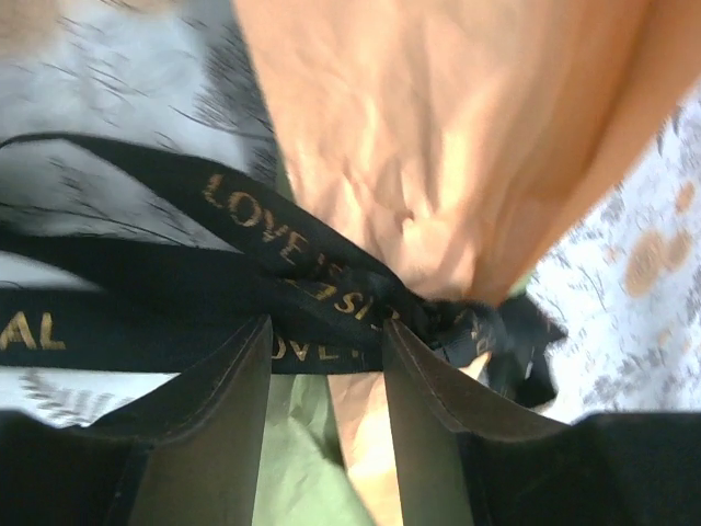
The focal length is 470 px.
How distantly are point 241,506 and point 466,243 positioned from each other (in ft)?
0.424

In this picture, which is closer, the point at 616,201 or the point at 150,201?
the point at 150,201

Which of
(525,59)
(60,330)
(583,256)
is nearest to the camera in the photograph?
(60,330)

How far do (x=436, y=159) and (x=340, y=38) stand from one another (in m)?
0.055

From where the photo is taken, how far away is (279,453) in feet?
0.631

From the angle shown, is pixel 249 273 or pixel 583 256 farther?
pixel 583 256

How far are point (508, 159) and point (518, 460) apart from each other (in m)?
0.159

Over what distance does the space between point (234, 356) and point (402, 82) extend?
118 mm

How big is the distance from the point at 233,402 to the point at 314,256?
0.217 feet

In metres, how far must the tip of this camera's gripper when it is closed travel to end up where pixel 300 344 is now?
0.012

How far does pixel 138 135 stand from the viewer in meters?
0.142

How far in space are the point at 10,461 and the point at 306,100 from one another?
14.4 cm

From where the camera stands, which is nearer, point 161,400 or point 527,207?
point 161,400

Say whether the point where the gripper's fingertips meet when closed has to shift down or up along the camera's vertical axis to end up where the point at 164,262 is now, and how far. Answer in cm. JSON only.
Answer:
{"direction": "up", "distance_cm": 2.0}

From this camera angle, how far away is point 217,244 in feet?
0.524

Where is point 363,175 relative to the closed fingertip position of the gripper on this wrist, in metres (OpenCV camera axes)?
(0.011, -0.052, 0.024)

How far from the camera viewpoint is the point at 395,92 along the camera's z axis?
172 millimetres

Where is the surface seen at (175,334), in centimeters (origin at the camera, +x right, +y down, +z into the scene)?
(-5.5, 2.3, 14.6)

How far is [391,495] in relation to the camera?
20.6 cm

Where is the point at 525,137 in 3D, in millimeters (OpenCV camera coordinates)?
(67, -48, 184)

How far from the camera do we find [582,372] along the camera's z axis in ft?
1.025

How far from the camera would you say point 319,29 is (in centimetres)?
15.6

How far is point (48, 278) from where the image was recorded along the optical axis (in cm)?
13.7

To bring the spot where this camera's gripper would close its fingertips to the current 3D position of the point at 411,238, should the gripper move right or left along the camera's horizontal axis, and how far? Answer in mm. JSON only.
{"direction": "right", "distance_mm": 30}

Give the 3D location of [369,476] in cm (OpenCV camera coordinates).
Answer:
(0.8, 9.1, 19.9)

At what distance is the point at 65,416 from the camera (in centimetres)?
14.9

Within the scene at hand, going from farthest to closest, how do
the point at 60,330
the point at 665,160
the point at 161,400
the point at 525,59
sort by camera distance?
the point at 665,160
the point at 525,59
the point at 60,330
the point at 161,400
